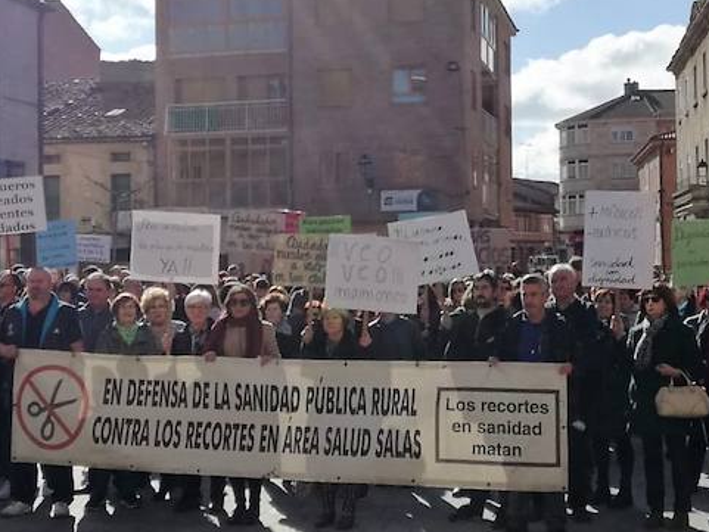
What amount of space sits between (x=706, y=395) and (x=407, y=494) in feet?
9.38

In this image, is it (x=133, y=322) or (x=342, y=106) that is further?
(x=342, y=106)

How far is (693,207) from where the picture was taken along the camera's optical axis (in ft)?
138

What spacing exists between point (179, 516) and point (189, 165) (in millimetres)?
35698

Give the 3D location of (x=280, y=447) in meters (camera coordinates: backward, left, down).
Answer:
(-8.65, 0.52, 1.28)

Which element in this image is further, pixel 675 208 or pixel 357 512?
pixel 675 208

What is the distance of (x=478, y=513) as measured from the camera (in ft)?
30.5

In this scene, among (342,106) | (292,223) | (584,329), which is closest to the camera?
(584,329)

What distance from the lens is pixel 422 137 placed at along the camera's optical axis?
4300 centimetres

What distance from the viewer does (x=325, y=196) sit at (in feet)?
143

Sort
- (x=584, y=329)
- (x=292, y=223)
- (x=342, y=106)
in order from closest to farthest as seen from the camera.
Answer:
(x=584, y=329)
(x=292, y=223)
(x=342, y=106)

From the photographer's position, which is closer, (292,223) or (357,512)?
(357,512)

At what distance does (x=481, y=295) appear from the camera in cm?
961

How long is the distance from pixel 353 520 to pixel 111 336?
7.50ft

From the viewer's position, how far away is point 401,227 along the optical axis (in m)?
11.5

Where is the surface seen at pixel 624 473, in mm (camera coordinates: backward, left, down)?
(-9641, -2127, 1638)

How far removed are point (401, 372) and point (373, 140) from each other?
35.1m

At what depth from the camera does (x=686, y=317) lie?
11.3m

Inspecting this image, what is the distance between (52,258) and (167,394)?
6858 mm

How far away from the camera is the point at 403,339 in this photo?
9431 millimetres

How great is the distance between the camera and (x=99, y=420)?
29.4 feet

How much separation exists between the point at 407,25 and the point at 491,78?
6.70 m

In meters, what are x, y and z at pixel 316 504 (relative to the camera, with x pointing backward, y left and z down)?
(-9.70, 0.30, 1.89)
